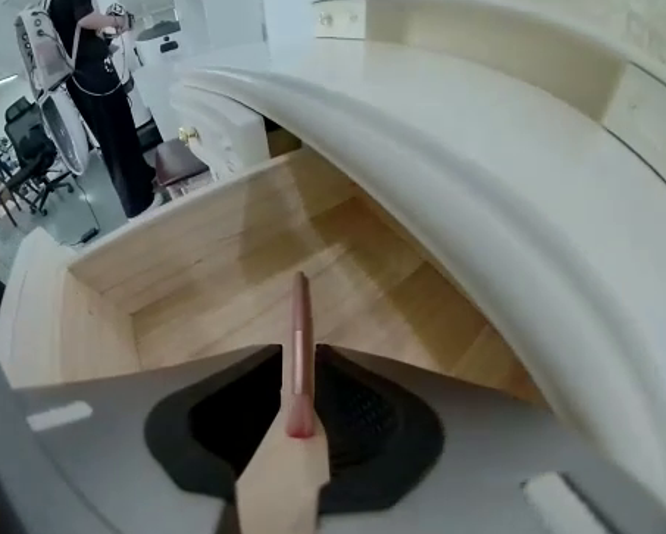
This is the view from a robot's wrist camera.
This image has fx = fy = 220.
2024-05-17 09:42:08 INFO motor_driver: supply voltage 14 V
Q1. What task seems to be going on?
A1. A gripper seems to be opening, closing or reaching into a drawer.

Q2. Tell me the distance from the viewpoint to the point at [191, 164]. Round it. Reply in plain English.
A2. Judging by eye, the point at [191, 164] is 69 centimeters from the camera.

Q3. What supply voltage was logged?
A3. The logged supply voltage was 14 V.

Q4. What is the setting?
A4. It is an indoor room with white furniture and an office chair in the background.

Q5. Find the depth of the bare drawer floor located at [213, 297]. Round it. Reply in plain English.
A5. Looking through the camera, the bare drawer floor located at [213, 297] is about 18 centimeters away.

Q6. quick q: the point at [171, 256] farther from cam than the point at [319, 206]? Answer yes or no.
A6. no

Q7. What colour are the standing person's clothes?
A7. Black

